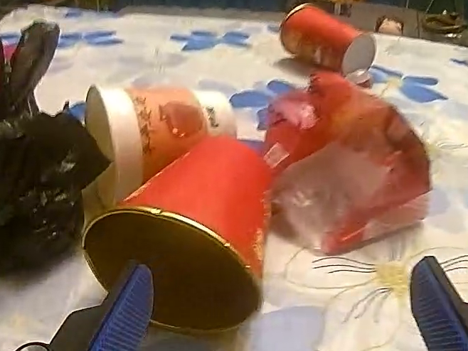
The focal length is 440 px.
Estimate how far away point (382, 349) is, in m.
0.18
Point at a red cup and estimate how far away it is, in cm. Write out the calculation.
Location: (311, 35)
Edges: (283, 19), (370, 65)
Apparent size = √((370 - 283)² + (65 - 19)²) = 98 px
Physical size ≈ 10.7 cm
Distance from the camera = focal length × physical size / apparent size = 440 × 10.7 / 98 = 48.0 cm
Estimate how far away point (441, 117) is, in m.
0.40
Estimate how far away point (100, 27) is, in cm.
58.6
